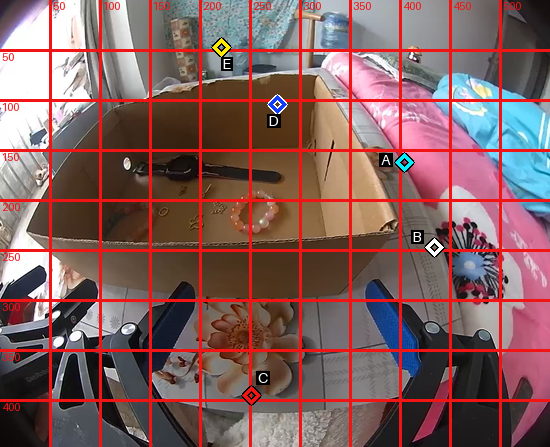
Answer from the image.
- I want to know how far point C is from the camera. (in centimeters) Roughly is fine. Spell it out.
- thirteen centimetres
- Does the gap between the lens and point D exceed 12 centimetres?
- yes
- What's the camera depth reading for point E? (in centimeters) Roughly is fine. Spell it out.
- one hundred forty centimetres
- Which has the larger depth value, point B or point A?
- point A
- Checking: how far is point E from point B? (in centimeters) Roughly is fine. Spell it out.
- two hundred fifteen centimetres
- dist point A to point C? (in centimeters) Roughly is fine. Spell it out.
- thirty-five centimetres
